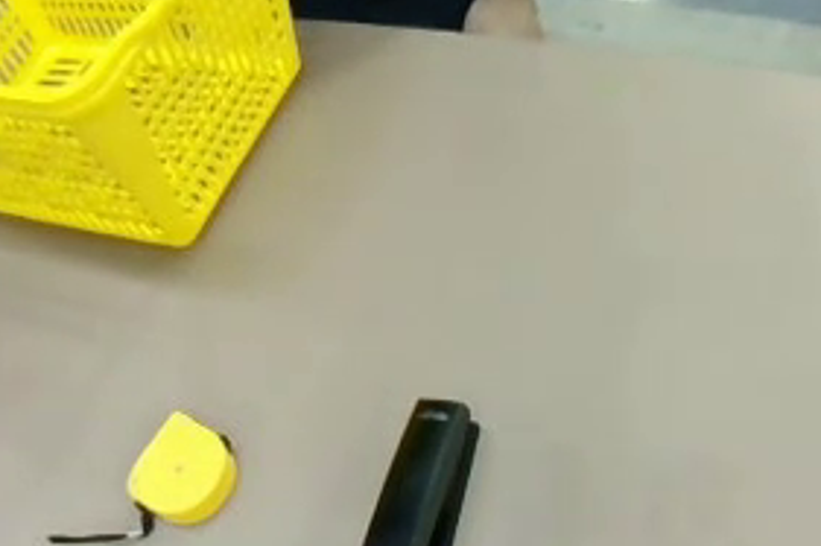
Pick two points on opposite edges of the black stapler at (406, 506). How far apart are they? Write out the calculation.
Real size ~ 4.1 cm
Edge pixels: (379, 500), (456, 519)
Size in pixels = sqrt((456 - 379)**2 + (519 - 500)**2) = 79 px
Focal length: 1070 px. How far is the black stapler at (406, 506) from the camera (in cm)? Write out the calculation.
Distance from the camera = focal length * real size / size in pixels = 1070 * 4.1 / 79 = 55.5 cm
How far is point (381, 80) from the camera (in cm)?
79.1
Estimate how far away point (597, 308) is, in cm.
62.5
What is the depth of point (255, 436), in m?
0.633
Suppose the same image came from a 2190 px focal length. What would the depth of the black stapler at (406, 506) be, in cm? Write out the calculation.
Distance from the camera = focal length * real size / size in pixels = 2190 * 4.1 / 79 = 113.7 cm
